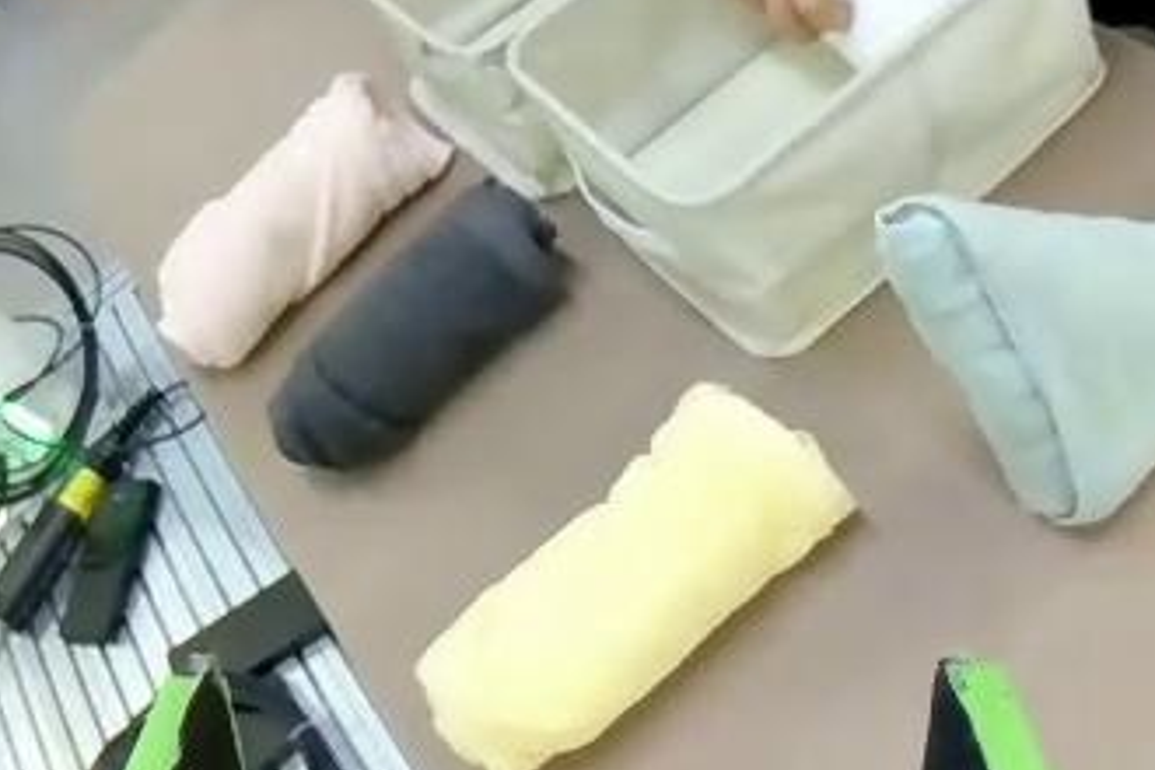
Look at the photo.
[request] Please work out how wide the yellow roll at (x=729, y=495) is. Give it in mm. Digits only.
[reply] 84
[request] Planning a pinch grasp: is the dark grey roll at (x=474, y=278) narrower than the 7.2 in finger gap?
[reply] yes
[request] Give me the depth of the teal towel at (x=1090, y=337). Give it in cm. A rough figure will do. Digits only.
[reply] 50
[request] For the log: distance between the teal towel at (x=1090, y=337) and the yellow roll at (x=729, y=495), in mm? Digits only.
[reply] 183
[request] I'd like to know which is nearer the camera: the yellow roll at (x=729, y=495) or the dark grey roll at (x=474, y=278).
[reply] yellow roll
